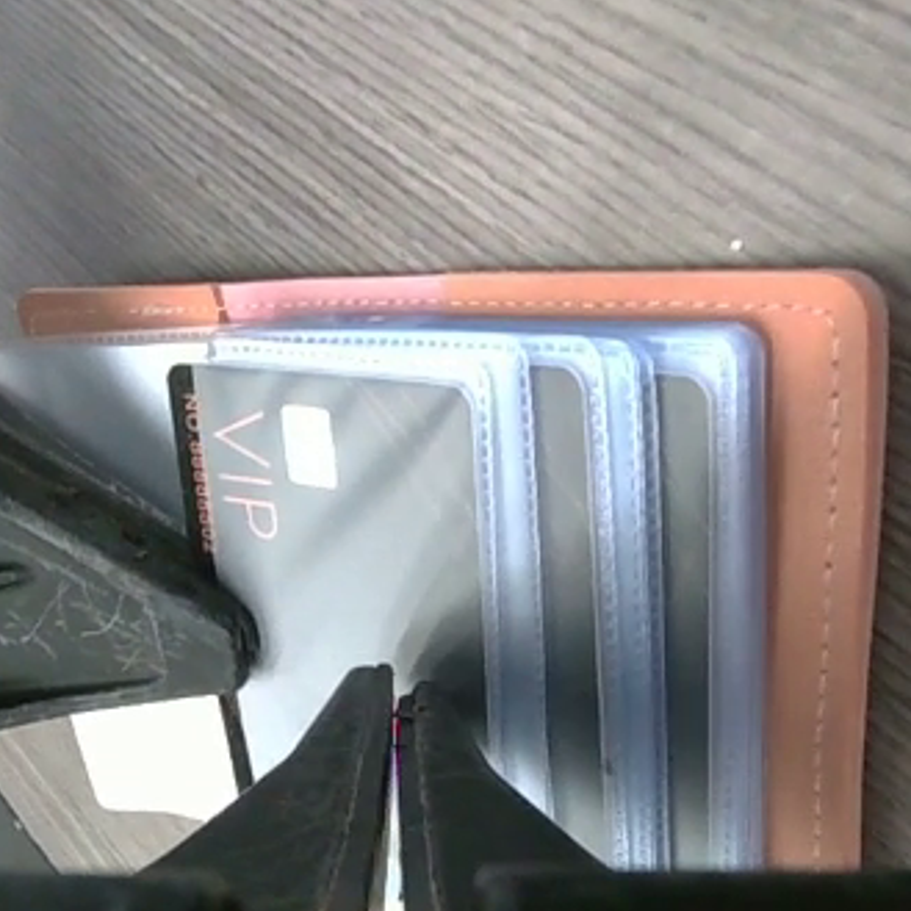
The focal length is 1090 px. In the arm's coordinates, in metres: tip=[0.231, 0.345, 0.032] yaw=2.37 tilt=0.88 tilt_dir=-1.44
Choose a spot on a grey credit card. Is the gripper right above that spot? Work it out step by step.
Grey credit card: pixel (350, 497)
Where the gripper would land: (477, 652)
Offset right in the image ≈ -0.010 m
Offset up in the image ≈ 0.026 m
Image right, in the arm's axes = (cos(yaw), sin(yaw)) = (cos(2.37), sin(2.37)) = (-0.717, 0.697)
Image up, in the arm's axes = (-sin(yaw), cos(yaw)) = (-0.697, -0.717)
Move = offset right * image right + offset up * image up = -0.010 * (-0.717, 0.697) + 0.026 * (-0.697, -0.717) = (-0.011, -0.026) m
Goal = tip + move = (0.231, 0.345) + (-0.011, -0.026) = (0.220, 0.319) m
Distance to move = sqrt((-0.011)^2 + (-0.026)^2) = 0.028 m
Lined up (within 0.02 m)? 0.028 >= 0.02, so no
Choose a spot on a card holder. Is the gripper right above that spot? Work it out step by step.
Card holder: pixel (823, 538)
Where the gripper would land: (477, 652)
Offset right in the image ≈ 0.051 m
Offset up in the image ≈ 0.033 m
Image right, in the arm's axes = (cos(yaw), sin(yaw)) = (cos(2.37), sin(2.37)) = (-0.717, 0.697)
Image up, in the arm's axes = (-sin(yaw), cos(yaw)) = (-0.697, -0.717)
Move = offset right * image right + offset up * image up = 0.051 * (-0.717, 0.697) + 0.033 * (-0.697, -0.717) = (-0.060, 0.012) m
Goal = tip + move = (0.231, 0.345) + (-0.060, 0.012) = (0.171, 0.357) m
Distance to move = sqrt((-0.060)^2 + 0.012^2) = 0.061 m
Lined up (within 0.02 m)? 0.061 >= 0.02, so no
